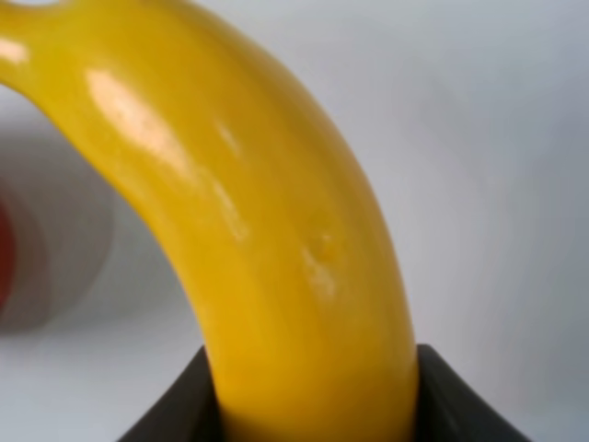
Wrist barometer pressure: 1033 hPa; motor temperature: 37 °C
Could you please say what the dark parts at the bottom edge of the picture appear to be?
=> They appear to be the fingers of the gripper.
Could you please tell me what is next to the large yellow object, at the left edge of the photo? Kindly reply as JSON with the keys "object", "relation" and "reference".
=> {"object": "red rounded object", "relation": "next to", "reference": "large yellow object"}
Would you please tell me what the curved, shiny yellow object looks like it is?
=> It looks like a banana, possibly a toy one.
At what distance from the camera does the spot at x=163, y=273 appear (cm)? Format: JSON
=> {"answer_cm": 18.3}
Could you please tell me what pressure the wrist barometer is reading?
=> 1033 hPa
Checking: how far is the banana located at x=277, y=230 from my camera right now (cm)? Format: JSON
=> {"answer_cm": 7.8}
